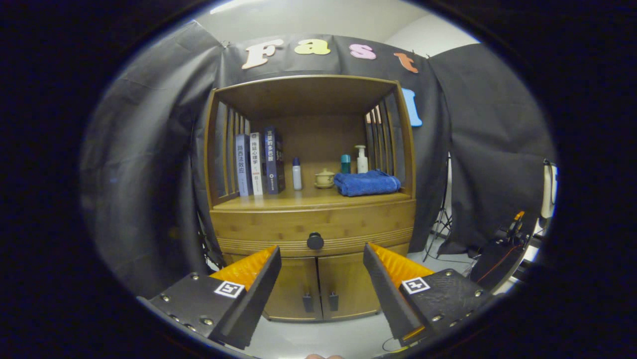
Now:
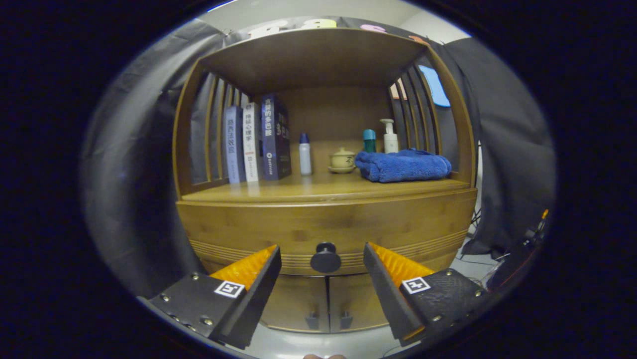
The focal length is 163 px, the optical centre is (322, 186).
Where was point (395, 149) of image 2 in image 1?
[365, 169]
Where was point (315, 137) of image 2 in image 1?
[304, 159]
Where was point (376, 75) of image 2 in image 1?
[355, 105]
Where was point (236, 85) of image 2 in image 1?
[241, 112]
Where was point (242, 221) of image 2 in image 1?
[264, 221]
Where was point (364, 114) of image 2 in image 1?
[343, 138]
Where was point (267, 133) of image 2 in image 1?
[270, 159]
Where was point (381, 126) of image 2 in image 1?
[356, 151]
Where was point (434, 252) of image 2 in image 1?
[386, 241]
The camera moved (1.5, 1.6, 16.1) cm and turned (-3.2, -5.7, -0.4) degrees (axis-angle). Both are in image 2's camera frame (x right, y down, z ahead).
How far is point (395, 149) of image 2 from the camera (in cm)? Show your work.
Match in image 1: (365, 169)
Lens distortion: too large to triangulate
Depth ≈ 45.6 cm
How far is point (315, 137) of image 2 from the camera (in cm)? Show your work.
Match in image 1: (304, 159)
Lens distortion: too large to triangulate
Depth ≈ 54.0 cm
